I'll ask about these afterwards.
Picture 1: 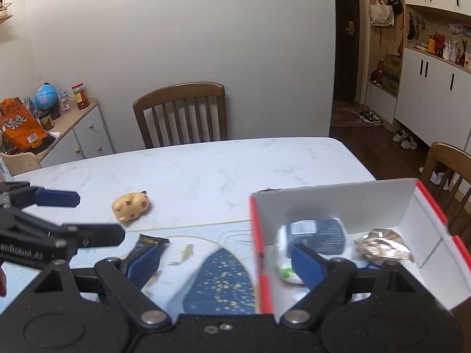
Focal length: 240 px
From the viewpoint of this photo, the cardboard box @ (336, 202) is 331 mm away.
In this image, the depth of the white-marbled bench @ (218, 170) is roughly 562 mm.
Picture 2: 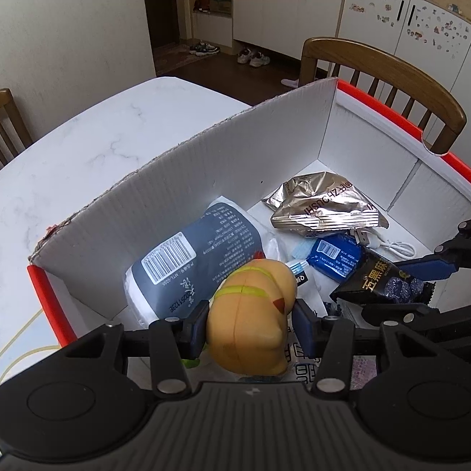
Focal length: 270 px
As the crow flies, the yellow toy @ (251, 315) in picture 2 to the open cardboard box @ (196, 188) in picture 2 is 103 mm.
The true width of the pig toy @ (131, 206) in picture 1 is 52 mm.
